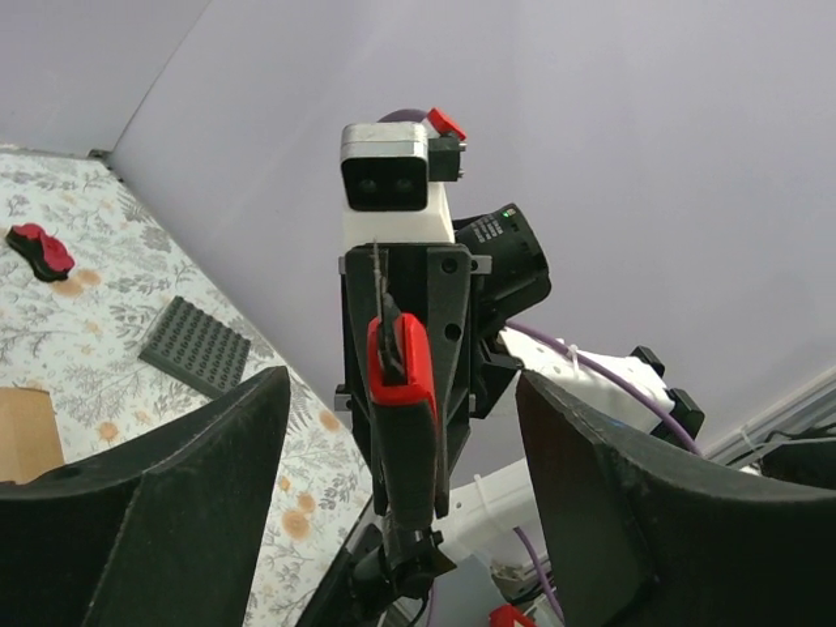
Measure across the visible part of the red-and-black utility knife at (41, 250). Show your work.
Real size ≈ 3.9 cm
Endpoints: (28, 262), (55, 239)
Size in the image = sqrt((55 - 28)^2 + (262 - 239)^2) = 35 px
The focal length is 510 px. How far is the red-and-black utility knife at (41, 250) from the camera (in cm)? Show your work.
Distance = focal length * real size / size in the image = 510 * 3.9 / 35 = 56.8 cm
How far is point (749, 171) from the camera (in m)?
0.68
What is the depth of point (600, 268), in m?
0.75
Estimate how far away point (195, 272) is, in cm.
83.6
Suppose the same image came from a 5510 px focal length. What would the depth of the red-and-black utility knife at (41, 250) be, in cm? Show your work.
Distance = focal length * real size / size in the image = 5510 * 3.9 / 35 = 614.0 cm
